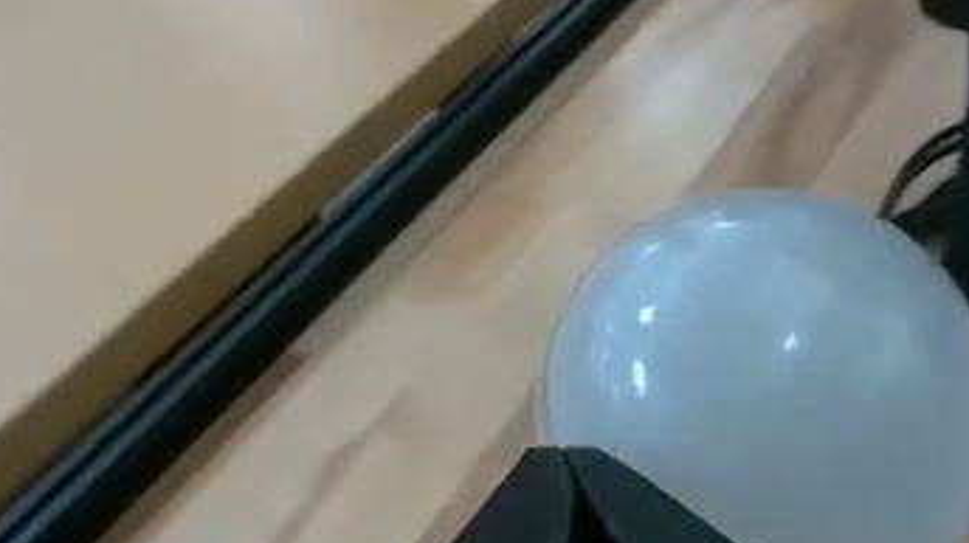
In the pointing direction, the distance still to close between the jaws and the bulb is 0.008 m.
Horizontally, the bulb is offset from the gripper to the right.
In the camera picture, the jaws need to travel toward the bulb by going up.
